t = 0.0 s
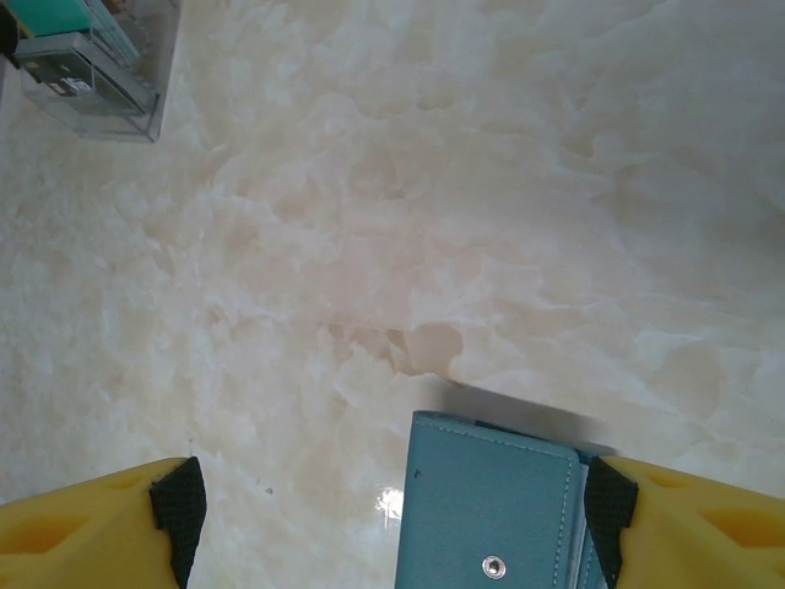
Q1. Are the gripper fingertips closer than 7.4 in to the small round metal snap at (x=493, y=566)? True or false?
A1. true

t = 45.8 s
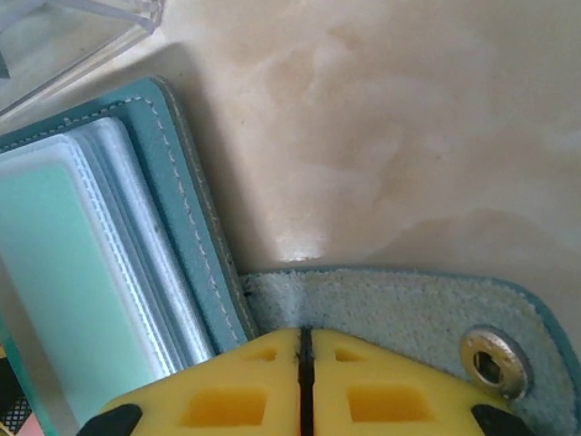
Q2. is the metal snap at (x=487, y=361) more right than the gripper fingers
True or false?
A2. true

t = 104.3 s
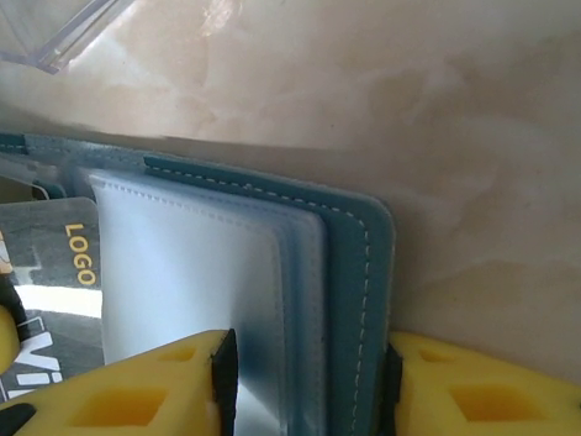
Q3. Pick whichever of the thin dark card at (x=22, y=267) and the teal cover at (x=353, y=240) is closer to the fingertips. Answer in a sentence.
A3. From the fingertips, the nearer of the thin dark card at (x=22, y=267) and the teal cover at (x=353, y=240) is the teal cover.

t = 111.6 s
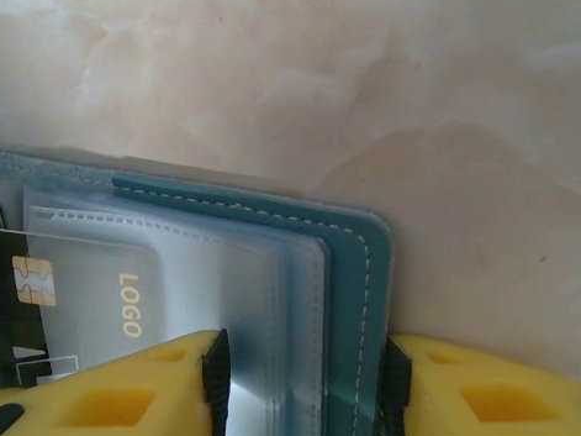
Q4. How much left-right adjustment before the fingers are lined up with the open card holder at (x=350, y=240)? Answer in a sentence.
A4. The left-right offset of the open card holder at (x=350, y=240) with respect to the end effector is 0.3 in right.

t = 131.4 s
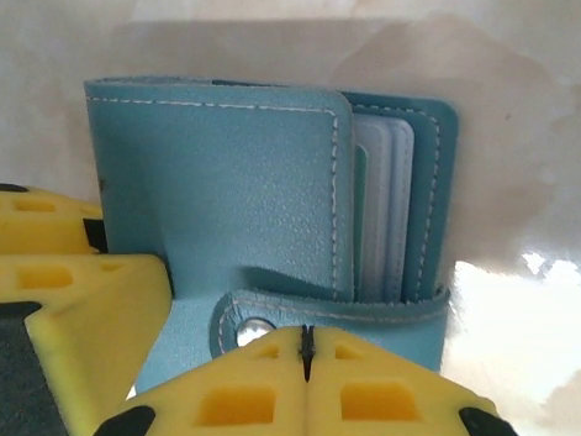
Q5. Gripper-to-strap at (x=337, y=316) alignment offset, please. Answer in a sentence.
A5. The in-plane displacement between the gripper axis and the strap at (x=337, y=316) amounts to 0.2 in right and 0.2 in up.

